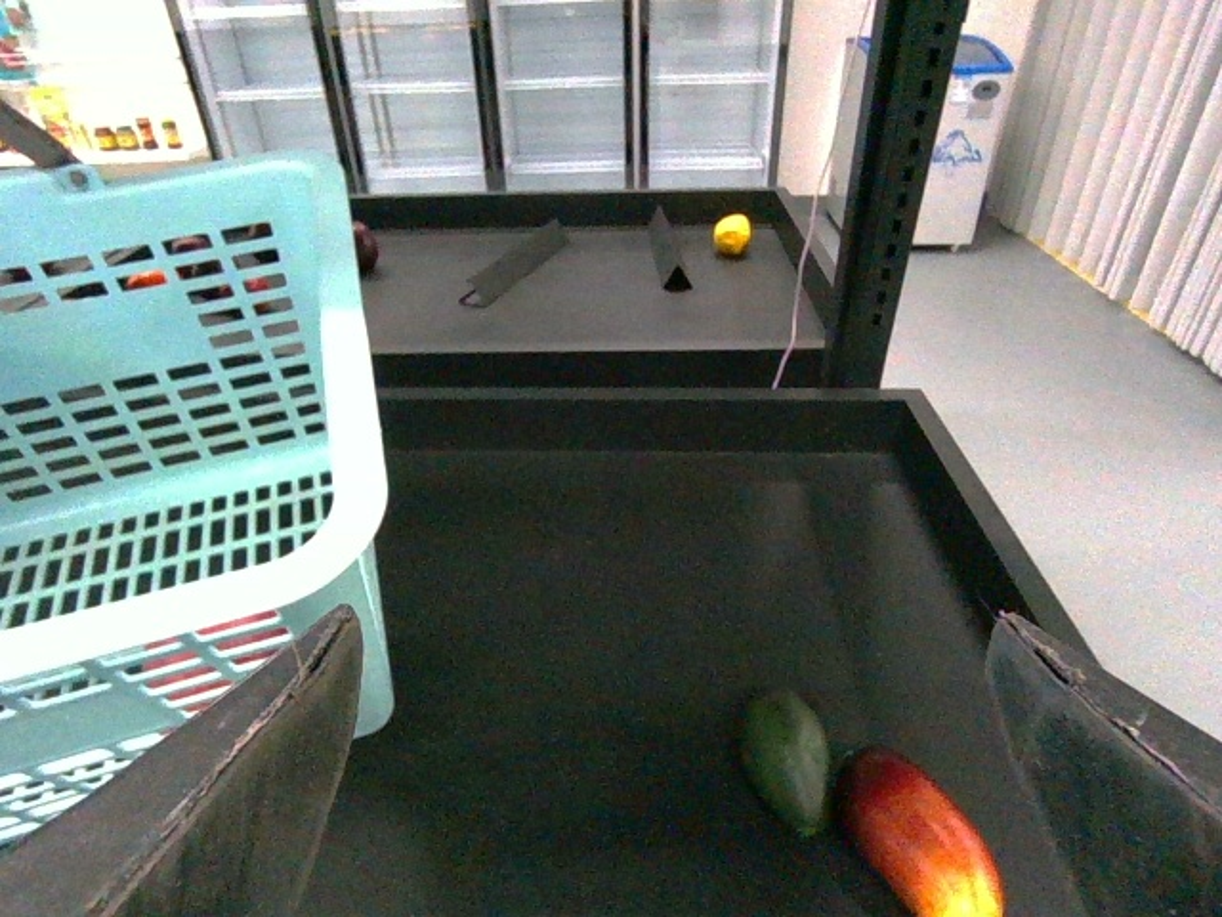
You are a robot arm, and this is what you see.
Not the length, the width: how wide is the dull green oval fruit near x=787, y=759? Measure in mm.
54 millimetres
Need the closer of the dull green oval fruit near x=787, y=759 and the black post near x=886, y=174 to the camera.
The dull green oval fruit
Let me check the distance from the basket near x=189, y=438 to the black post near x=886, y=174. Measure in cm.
63 centimetres
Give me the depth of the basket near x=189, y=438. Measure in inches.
19 inches
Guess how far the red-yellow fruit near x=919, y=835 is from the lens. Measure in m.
0.43 metres
